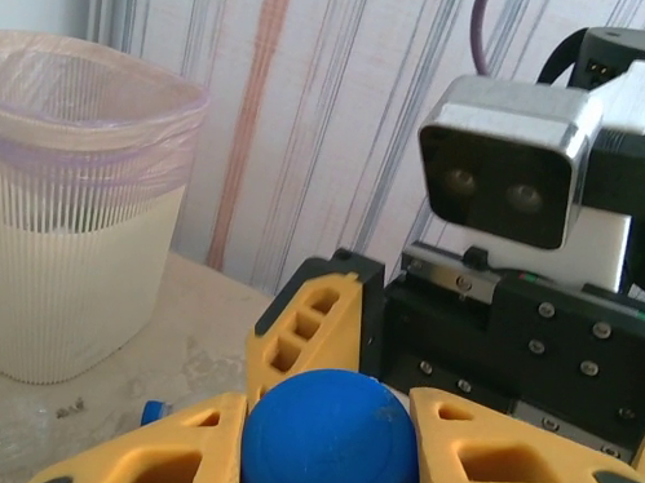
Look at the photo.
In the depth comparison of the spot at column 391, row 122 and the spot at column 188, row 249, the closer one is the spot at column 391, row 122.
The spot at column 45, row 273 is farther from the camera than the spot at column 345, row 261 by 29 cm.
The range from the camera to the spot at column 106, row 125 is 41 cm.
Taking depth into account, the spot at column 45, row 273 and the spot at column 188, row 249 are 41 cm apart.
The spot at column 175, row 138 sits 48 cm from the camera.
By my estimate, the spot at column 159, row 451 is 7 cm from the camera.
